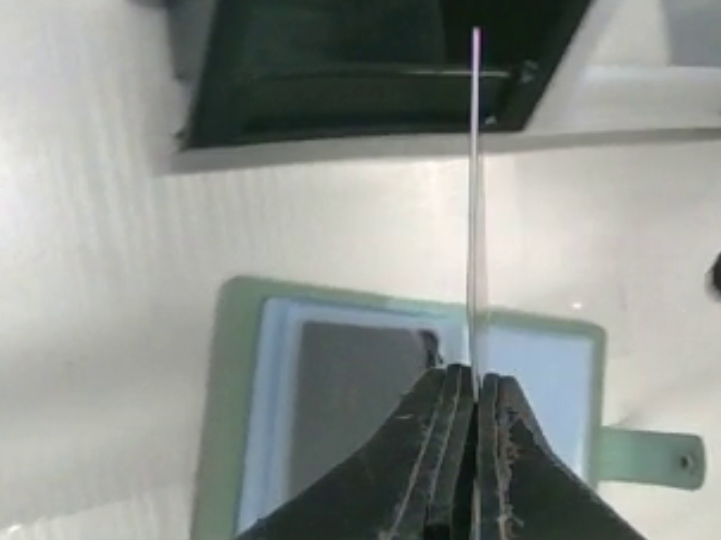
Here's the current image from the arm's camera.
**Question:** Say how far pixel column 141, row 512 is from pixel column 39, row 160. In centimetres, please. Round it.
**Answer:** The distance is about 11 centimetres.

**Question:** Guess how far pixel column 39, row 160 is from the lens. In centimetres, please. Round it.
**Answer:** It's roughly 28 centimetres from the lens.

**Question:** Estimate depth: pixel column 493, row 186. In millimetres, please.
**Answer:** Roughly 349 millimetres.

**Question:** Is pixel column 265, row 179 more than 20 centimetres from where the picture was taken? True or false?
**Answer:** True.

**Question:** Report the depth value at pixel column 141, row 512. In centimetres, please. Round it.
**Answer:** Pixel column 141, row 512 sits about 29 centimetres away.

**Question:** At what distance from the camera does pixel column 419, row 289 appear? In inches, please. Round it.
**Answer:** It's about 13 inches away.

